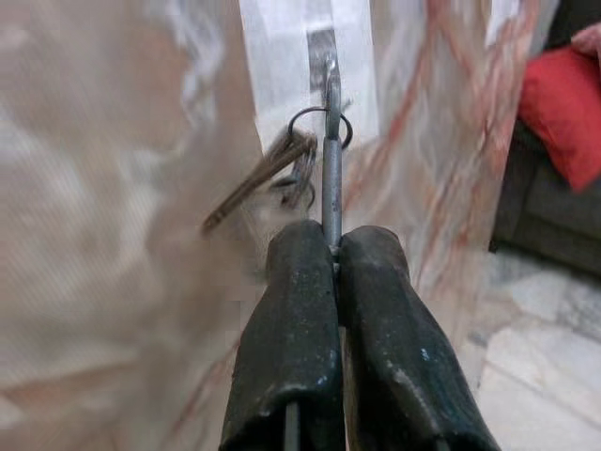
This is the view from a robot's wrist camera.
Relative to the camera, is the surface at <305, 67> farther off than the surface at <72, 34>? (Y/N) Y
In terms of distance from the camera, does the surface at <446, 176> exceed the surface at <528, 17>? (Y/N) N
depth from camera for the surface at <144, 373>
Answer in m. Looks like 0.145 m.
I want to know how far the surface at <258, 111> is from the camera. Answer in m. 0.153 m or so.
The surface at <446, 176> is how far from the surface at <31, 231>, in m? The distance is about 0.345 m.
